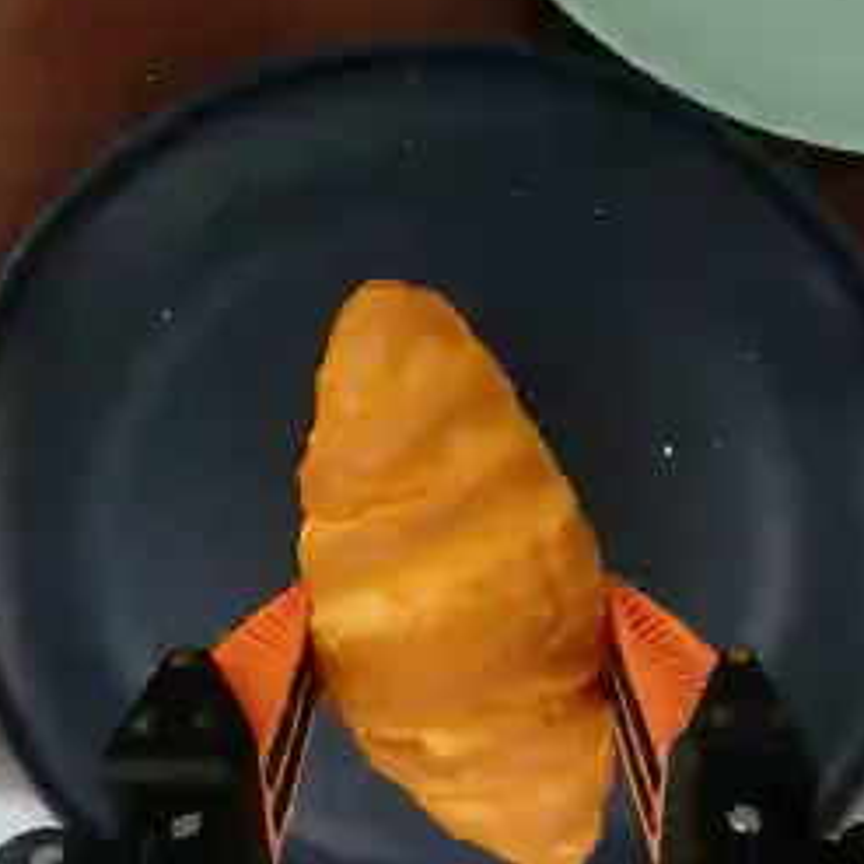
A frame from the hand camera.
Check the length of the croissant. Roughly 11.5 cm.
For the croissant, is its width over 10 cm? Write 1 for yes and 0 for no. 0
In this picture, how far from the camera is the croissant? Roughly 16.2 cm.
